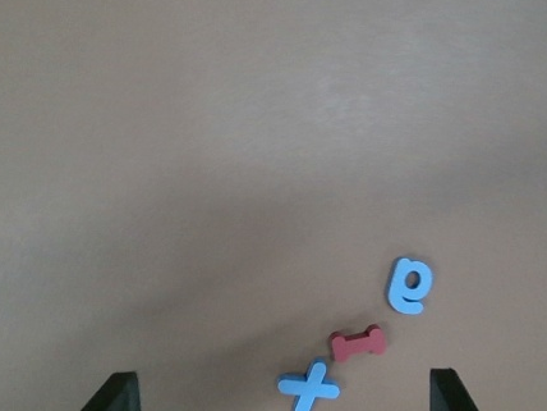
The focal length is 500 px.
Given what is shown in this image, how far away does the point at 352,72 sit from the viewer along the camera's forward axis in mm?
289

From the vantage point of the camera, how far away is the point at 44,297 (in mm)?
308

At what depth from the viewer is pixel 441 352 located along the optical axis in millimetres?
306

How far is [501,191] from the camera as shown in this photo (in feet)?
0.96

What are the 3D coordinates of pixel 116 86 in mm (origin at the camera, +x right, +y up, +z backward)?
(-90, 69, -294)

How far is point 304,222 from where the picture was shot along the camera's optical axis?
29.9 cm

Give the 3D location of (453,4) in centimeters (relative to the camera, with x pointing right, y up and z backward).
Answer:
(10.7, 12.0, -28.3)

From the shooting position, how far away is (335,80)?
290 mm

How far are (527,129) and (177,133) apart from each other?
21.2 centimetres

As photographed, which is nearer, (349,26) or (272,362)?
(349,26)

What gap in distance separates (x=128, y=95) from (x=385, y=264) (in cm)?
18.3

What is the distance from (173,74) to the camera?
292 mm

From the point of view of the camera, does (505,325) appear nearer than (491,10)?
No

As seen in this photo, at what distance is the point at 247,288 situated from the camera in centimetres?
30.5

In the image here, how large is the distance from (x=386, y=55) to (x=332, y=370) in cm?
19.6

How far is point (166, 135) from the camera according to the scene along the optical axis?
296 millimetres

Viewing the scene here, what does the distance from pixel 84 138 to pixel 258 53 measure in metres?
0.11

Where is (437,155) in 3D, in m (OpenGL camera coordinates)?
(0.100, 0.030, -0.293)

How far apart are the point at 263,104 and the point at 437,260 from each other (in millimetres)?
143

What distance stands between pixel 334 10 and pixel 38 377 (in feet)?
0.93
